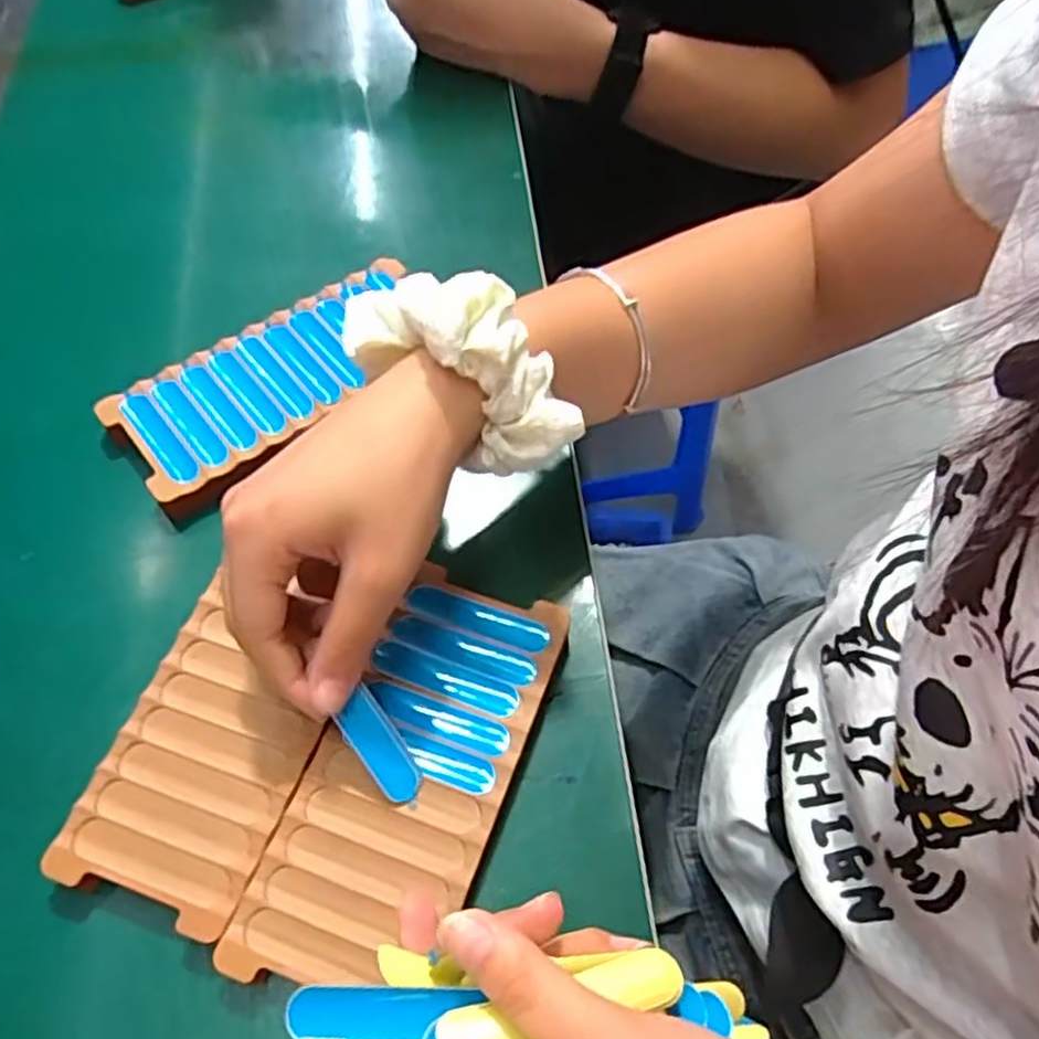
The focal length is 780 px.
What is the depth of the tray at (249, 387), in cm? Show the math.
Opposite edges: (99, 423), (402, 271)
Physical size ≈ 17.0 cm
Size in the image = √((402 − 99)² + (423 − 271)²) = 339 px
Distance = focal length × physical size / size in the image = 780 × 17.0 / 339 = 39.1 cm
